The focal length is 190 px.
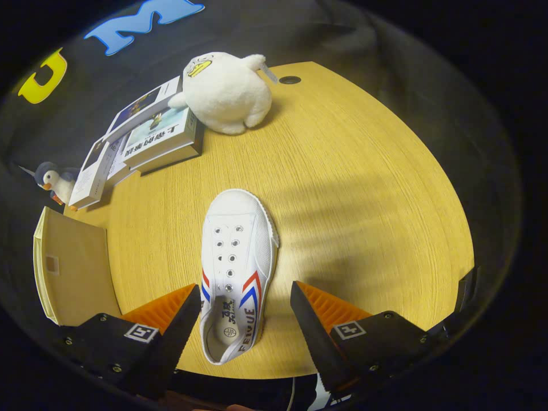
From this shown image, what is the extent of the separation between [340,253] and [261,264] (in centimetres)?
10.6

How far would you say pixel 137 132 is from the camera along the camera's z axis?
1.026 ft

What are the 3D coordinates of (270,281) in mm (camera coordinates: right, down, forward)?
(-1, 114, 227)

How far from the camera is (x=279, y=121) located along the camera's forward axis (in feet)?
1.069

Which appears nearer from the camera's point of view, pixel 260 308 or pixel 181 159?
pixel 260 308

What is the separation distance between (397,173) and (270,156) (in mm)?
214

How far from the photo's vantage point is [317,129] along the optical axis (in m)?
0.306

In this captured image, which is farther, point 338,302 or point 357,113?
point 357,113

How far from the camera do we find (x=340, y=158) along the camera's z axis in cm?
27.9

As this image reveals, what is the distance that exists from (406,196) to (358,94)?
0.964 feet

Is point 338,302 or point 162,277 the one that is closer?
point 338,302

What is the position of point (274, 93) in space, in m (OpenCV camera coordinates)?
(0.012, -0.293, 0.360)

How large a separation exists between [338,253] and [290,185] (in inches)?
5.08

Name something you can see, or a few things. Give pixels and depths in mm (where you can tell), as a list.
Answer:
- wooden table (359,189): 255 mm
- small penguin toy (55,182)
- white plush toy (225,91): 235 mm

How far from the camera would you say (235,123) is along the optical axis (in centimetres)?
30.6

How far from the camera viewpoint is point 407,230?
220mm

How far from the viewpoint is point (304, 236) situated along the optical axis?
0.800 feet

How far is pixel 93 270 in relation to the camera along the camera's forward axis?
22.8cm
